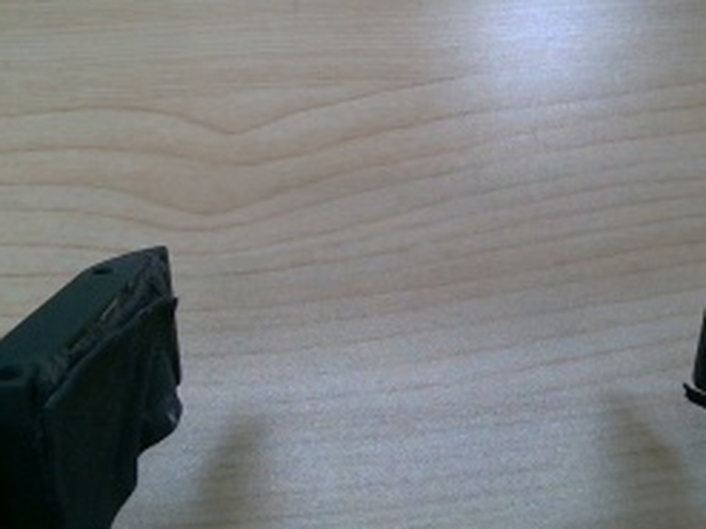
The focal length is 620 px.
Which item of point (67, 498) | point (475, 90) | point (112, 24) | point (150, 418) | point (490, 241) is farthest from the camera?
point (112, 24)

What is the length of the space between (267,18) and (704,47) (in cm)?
12.3

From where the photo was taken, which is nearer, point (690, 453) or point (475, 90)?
point (690, 453)

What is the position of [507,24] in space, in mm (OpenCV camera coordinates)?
(44, -68, 175)

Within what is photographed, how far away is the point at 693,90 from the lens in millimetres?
156

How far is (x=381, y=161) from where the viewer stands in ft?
0.489

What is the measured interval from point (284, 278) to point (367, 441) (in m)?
0.039

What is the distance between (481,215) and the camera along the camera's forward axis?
0.453ft

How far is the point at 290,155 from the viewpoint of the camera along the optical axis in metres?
0.152

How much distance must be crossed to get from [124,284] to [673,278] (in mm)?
106

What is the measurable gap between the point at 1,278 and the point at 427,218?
0.094 metres

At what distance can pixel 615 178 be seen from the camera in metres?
0.141

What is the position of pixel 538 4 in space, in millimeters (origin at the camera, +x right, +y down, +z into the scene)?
(54, -76, 179)

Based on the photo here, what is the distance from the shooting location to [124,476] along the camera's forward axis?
0.077 metres

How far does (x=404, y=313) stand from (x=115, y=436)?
0.214ft

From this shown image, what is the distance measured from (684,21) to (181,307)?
15.6 cm

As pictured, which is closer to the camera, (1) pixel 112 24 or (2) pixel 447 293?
(2) pixel 447 293

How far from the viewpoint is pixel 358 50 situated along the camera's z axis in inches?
6.78

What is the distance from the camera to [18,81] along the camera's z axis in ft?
0.570

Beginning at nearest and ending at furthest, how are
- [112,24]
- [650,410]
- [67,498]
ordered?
1. [67,498]
2. [650,410]
3. [112,24]

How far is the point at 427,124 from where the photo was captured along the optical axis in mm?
155

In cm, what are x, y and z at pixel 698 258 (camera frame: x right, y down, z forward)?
(7.3, -0.1, 12.8)

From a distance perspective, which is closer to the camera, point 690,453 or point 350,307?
point 690,453
